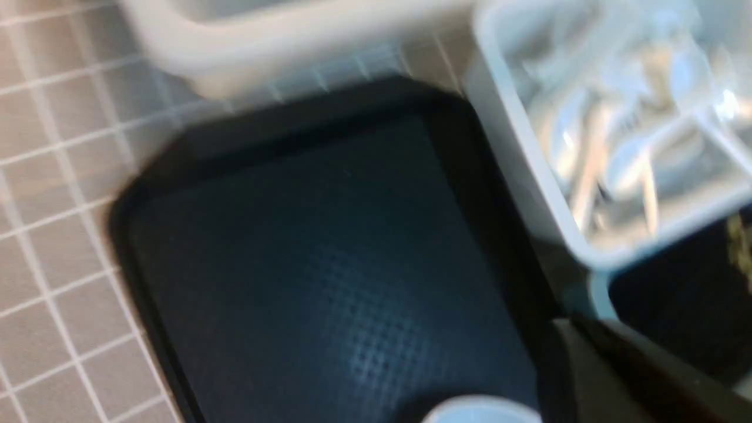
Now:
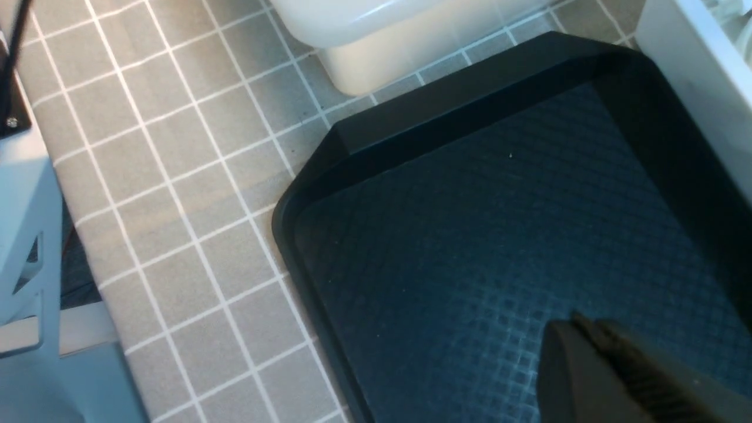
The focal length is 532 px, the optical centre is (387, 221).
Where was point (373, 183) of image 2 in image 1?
[216, 186]
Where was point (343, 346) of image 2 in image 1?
[171, 340]
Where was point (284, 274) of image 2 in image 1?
[115, 268]
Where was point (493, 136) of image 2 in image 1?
[334, 155]
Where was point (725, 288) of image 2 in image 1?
[505, 300]
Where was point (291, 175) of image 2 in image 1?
[131, 169]
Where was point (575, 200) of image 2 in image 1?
[397, 219]
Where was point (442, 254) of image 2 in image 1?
[276, 258]
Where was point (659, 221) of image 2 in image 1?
[462, 243]
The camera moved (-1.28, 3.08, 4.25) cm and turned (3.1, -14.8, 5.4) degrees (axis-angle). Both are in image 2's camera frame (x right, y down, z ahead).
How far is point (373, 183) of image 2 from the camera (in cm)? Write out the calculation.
Same point in image 1: (216, 186)
Lens distortion: small
With the camera's turn undone = (216, 186) rotated by (-3.1, 14.8, -5.4) degrees = (358, 225)
Shift in y = 225 - 183 = 42 px
Pixels from centre = 225 - 221 = 4 px
Depth = (focal length · move down - pixels from centre · move ahead) / shift = (532 · 3.08 - 4 · 4.25) / 42 = (1638.56 - 17) / 42 = 1621.56 / 42 = 38.6 cm
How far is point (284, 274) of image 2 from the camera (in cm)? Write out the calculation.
Same point in image 1: (115, 268)
Lens distortion: small
With the camera's turn undone = (115, 268) rotated by (-3.1, 14.8, -5.4) degrees = (276, 309)
Shift in y = 309 - 274 = 35 px
Pixels from centre = 309 - 221 = 88 px
Depth = (focal length · move down - pixels from centre · move ahead) / shift = (532 · 3.08 - 88 · 4.25) / 35 = (1638.56 - 374) / 35 = 1264.56 / 35 = 36.1 cm
